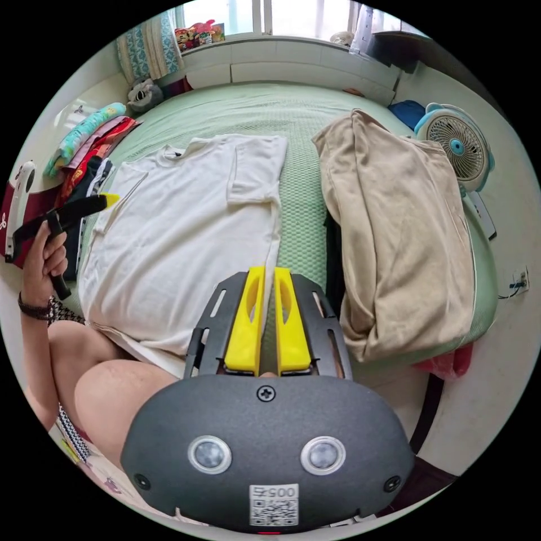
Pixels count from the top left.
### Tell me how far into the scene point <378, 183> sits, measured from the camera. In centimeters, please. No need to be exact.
14

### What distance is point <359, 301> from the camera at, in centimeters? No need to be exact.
12

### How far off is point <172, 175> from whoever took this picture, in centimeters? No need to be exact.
27

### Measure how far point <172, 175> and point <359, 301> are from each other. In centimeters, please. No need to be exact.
41

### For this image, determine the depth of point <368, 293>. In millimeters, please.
122

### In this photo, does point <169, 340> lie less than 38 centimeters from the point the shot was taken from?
Yes

